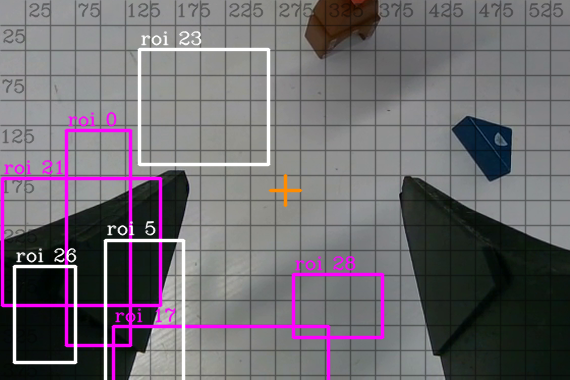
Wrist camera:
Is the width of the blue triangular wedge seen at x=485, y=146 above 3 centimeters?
Yes
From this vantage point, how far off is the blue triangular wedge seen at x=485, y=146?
The depth is 33.3 centimeters.
